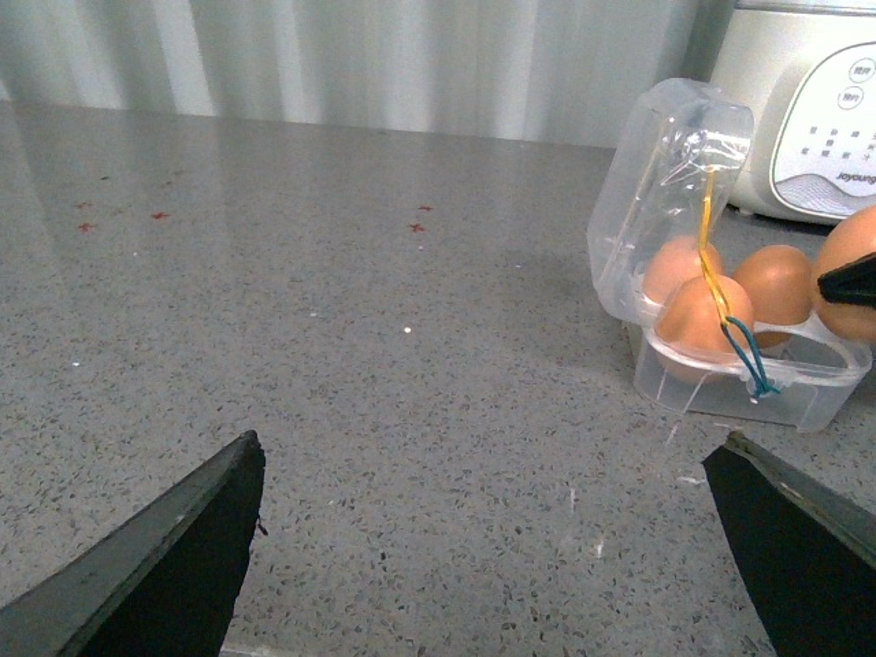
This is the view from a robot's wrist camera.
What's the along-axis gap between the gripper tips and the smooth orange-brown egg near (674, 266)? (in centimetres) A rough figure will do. 17 cm
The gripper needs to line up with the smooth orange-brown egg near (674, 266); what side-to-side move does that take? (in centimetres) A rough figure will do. right by 11 cm
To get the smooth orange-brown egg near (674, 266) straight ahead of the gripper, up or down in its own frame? down
